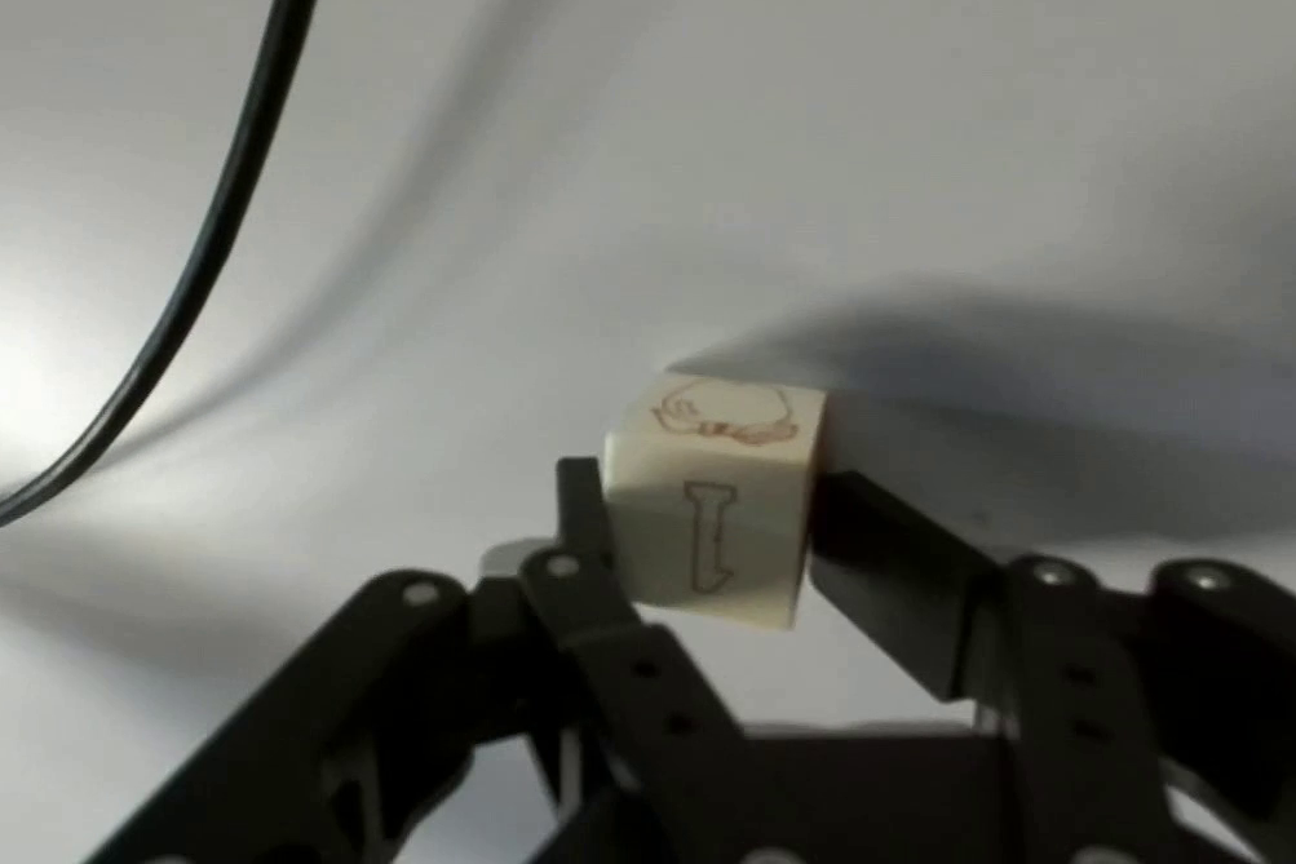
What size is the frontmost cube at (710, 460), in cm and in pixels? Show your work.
True span ≈ 4.1 cm
Endpoints: (690, 611), (721, 379)
Span in pixels = √((721 - 690)² + (611 - 379)²) = 234 px
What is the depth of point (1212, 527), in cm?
15.2
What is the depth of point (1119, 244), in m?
0.141
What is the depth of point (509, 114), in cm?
16.4
